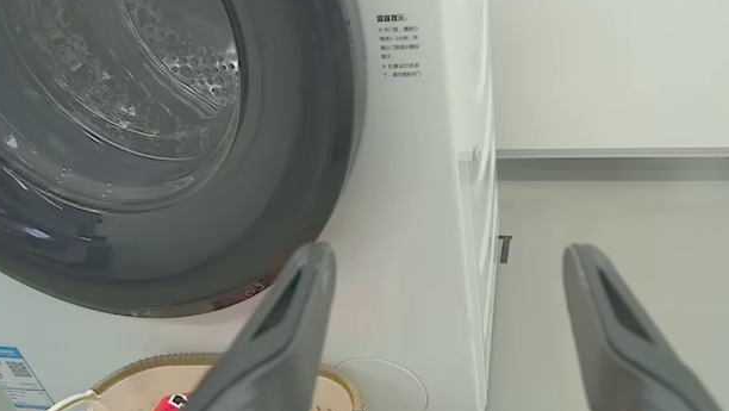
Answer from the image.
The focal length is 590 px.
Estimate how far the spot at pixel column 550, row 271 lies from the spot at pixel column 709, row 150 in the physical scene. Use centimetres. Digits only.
41
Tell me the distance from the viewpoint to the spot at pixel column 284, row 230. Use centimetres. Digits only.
46
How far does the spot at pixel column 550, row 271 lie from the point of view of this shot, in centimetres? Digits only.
88
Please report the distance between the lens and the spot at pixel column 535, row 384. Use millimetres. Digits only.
681
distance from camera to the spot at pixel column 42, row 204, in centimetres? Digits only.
56
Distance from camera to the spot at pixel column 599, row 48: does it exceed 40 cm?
Yes.
